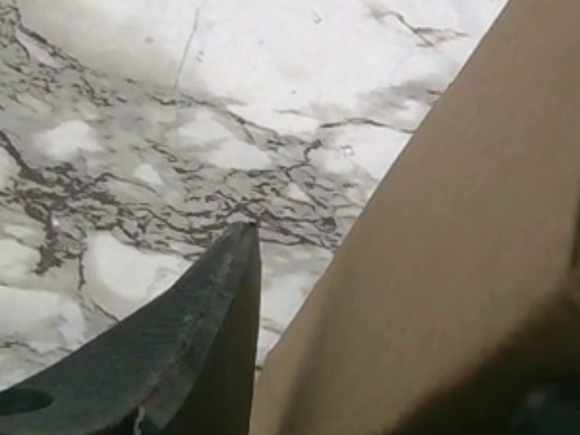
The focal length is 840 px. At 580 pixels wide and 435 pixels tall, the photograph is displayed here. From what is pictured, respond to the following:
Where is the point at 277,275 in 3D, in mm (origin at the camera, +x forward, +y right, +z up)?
(228, -3, -15)

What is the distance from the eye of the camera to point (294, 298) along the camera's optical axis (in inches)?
8.91

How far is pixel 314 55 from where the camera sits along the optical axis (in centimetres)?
26.4

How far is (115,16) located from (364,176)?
89 mm

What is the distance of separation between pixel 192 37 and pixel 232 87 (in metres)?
0.021

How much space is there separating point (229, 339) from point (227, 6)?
0.175m

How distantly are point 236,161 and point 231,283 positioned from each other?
0.415 feet

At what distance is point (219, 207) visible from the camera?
233 millimetres

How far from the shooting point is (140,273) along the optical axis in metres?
0.219

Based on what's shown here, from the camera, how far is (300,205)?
23.9cm

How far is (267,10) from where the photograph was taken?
268mm

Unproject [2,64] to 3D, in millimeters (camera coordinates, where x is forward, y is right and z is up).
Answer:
(236, -79, 43)

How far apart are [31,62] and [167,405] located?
0.597ft

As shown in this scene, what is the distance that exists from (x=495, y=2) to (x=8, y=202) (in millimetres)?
180

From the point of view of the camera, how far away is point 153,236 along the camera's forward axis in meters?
0.224

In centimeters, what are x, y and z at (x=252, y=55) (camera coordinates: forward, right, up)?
(25.8, -1.1, 5.1)

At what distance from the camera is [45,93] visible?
235mm

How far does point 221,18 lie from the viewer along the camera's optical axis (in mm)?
262
